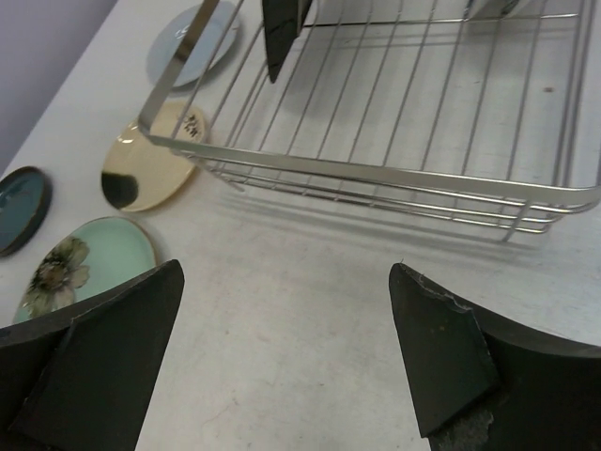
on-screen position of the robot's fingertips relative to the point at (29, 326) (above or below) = above
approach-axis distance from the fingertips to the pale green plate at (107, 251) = 15.7 cm
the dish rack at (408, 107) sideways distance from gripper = right 10.5 cm
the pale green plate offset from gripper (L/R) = left 21.0 cm
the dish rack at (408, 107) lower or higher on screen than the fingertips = higher
